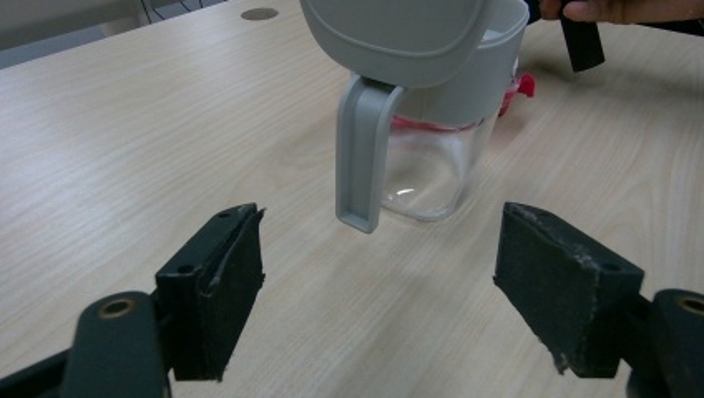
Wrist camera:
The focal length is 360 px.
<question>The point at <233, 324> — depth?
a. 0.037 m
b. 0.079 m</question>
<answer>b.</answer>
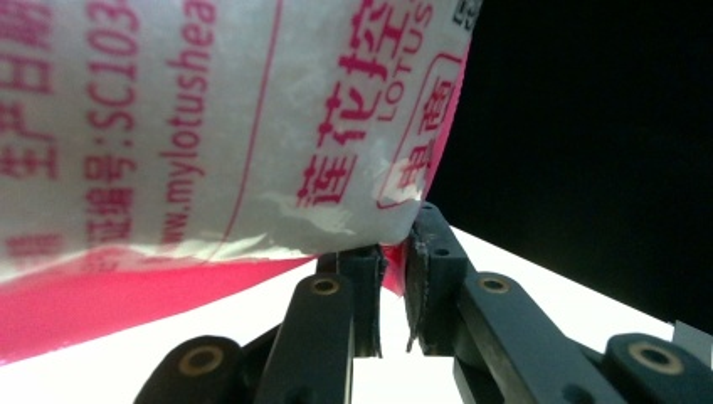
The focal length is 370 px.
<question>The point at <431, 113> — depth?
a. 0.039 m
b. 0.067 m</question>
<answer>b.</answer>
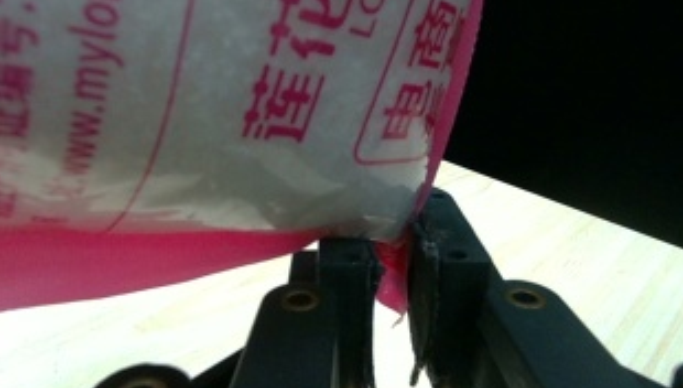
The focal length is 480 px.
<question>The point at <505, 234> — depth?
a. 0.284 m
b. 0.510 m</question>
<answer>a.</answer>
